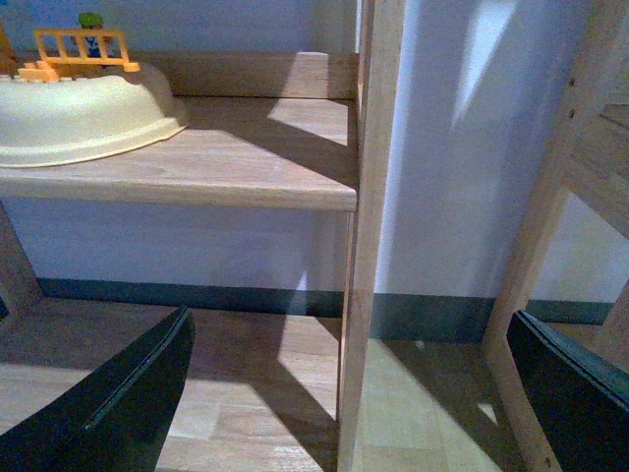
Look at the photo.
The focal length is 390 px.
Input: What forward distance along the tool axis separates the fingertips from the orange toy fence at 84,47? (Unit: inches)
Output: 11.6 inches
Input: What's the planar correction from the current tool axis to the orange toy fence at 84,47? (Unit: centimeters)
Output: 20.6 centimeters left, 4.7 centimeters up
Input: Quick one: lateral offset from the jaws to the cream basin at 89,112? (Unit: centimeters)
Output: 18.2 centimeters left
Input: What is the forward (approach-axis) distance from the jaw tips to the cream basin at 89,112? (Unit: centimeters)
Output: 23.4 centimeters
